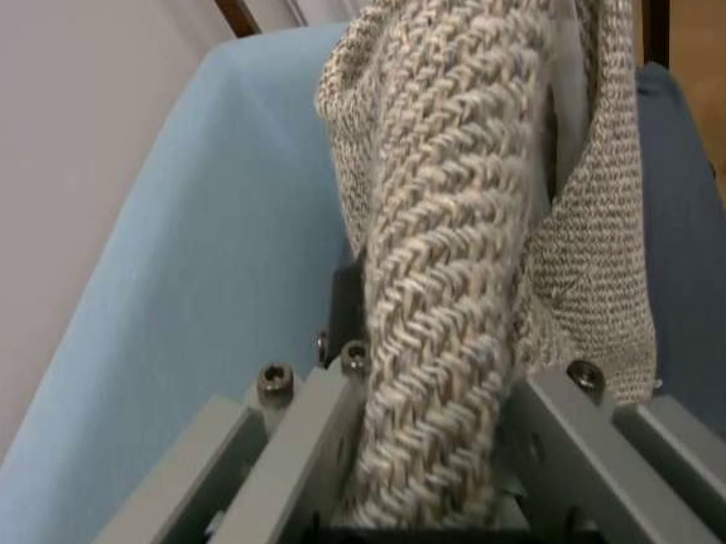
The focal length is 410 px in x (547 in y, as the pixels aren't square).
Of the two, the spot at [143, 285] and the spot at [109, 118], the farther is the spot at [109, 118].
Of the two, the spot at [34, 326] and the spot at [285, 333], the farther is the spot at [285, 333].
Of the two, the spot at [70, 346] and the spot at [87, 148], the farther is the spot at [87, 148].
Measured in 3D, the distance from the spot at [285, 333] to the spot at [109, 118] is 0.394 m.
The spot at [34, 326] lies at a distance from the spot at [143, 285] of about 0.156 m.
The depth of the spot at [119, 260] is 0.546 m.
The actual distance between the spot at [87, 148] and the spot at [119, 260] is close to 0.180 m.
